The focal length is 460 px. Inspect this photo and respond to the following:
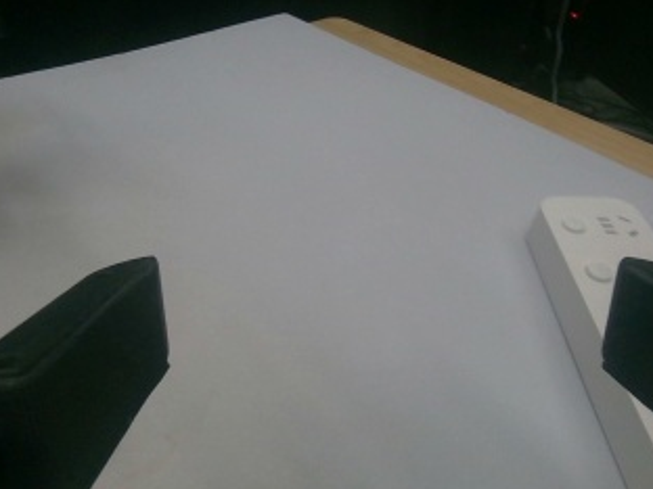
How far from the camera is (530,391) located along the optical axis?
0.790ft

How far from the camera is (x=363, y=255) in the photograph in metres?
0.31

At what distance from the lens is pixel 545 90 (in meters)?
1.67

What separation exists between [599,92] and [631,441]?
1828 millimetres

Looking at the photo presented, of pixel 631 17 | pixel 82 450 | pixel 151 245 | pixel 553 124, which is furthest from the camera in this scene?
pixel 631 17

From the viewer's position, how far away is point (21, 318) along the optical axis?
0.27 m

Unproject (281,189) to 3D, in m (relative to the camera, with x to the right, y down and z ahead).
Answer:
(-0.036, -0.045, 0.367)

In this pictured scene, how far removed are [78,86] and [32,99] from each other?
0.05 m

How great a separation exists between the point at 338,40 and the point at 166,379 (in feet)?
1.68

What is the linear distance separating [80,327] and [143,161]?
359mm

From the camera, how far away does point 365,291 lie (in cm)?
29.0

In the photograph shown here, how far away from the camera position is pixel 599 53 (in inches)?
60.64

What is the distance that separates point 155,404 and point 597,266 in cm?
25.5

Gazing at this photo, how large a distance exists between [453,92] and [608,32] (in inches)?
55.08

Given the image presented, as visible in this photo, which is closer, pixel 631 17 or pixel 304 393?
pixel 304 393

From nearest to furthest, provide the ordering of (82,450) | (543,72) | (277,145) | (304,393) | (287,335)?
(82,450)
(304,393)
(287,335)
(277,145)
(543,72)

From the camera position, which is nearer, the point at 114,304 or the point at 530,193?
the point at 114,304

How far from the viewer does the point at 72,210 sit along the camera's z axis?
1.126 ft

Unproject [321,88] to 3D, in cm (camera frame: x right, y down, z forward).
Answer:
(-0.6, -17.2, 50.1)

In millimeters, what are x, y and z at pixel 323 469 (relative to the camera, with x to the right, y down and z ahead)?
(-1, 105, 211)

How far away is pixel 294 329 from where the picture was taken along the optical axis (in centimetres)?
26.8

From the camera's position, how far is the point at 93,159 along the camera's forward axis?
1.283 feet

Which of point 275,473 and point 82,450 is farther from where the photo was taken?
point 275,473
